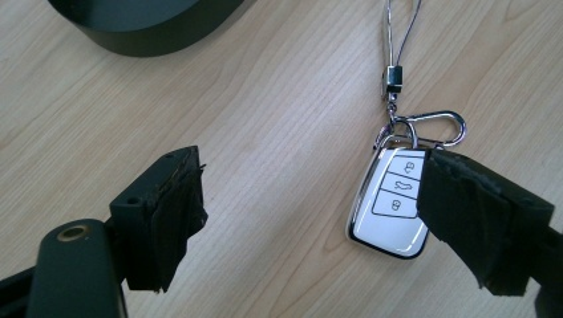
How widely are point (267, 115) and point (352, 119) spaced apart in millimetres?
55

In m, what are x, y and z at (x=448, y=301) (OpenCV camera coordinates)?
(0.089, 0.076, 0.153)

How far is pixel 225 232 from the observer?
17.6 centimetres

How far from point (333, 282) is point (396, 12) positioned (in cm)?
18.0

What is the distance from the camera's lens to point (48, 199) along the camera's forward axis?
19.5 centimetres

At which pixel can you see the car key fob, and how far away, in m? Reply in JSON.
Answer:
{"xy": [391, 204], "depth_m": 0.153}

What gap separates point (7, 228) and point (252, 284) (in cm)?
17.3

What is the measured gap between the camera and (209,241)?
17.5 cm

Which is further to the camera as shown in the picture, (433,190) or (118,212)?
(433,190)

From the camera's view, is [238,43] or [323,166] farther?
[238,43]

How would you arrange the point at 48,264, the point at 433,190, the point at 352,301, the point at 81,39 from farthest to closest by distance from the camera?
the point at 81,39, the point at 352,301, the point at 433,190, the point at 48,264

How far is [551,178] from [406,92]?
0.303 ft

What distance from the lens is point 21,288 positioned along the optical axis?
0.058 metres

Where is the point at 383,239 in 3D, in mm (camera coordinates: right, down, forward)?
(53, 42, 150)

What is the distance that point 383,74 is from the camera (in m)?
0.185

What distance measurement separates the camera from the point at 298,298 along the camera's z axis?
0.162 meters

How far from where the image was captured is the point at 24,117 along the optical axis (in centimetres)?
21.3

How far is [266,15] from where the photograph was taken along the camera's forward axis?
0.207 m
